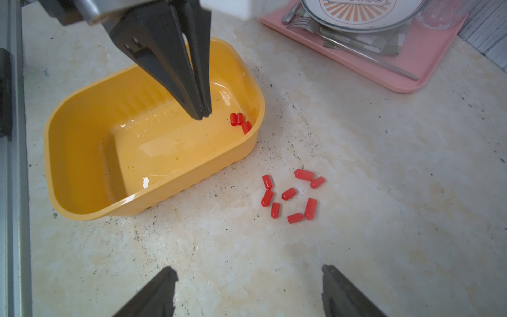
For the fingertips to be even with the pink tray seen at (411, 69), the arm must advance 10 in.
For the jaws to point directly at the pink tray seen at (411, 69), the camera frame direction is up.
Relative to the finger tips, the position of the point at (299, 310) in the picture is lower.
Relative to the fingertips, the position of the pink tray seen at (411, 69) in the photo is higher.
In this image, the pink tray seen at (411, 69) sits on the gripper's right.
